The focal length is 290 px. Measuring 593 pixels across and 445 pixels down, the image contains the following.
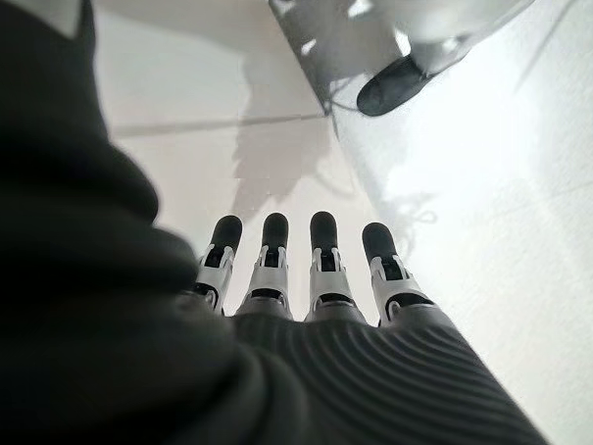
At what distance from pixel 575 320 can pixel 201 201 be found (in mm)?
670

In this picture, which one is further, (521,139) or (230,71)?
(521,139)

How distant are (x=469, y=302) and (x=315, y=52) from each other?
0.527 m

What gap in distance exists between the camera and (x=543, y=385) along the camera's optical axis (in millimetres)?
568

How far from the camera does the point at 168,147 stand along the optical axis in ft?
0.478

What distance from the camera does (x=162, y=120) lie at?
0.495 feet

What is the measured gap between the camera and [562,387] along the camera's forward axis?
0.561 metres

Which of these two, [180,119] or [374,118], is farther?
[374,118]

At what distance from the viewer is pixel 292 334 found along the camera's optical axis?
6.7cm

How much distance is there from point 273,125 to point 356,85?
28.3cm

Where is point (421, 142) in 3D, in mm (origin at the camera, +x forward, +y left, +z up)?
(504, -207, 133)

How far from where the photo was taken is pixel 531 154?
1.549 ft

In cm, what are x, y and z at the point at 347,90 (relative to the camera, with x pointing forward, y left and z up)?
(51.0, -8.6, 22.5)

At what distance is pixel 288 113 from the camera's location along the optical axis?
350 mm

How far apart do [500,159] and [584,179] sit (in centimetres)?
12.0

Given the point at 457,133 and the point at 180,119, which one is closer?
the point at 180,119

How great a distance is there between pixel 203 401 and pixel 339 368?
28 mm

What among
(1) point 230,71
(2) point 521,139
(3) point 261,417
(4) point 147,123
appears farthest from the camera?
(2) point 521,139

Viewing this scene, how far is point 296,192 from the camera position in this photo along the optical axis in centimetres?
27.2

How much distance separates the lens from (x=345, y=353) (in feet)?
0.210

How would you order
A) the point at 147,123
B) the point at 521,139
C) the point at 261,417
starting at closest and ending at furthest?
the point at 261,417
the point at 147,123
the point at 521,139

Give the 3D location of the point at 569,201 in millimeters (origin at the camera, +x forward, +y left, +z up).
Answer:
(477, -421, 32)
